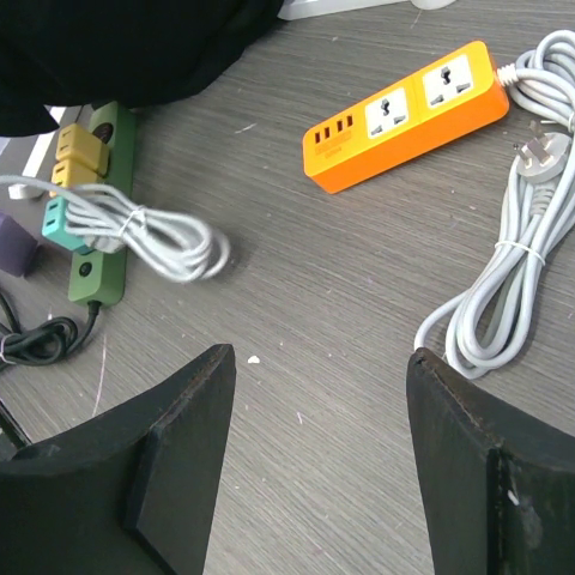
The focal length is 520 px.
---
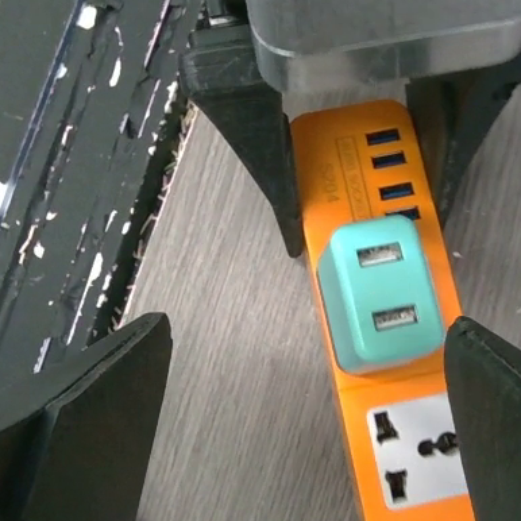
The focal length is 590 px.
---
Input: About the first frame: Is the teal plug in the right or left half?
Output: left
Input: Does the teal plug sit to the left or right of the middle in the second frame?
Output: right
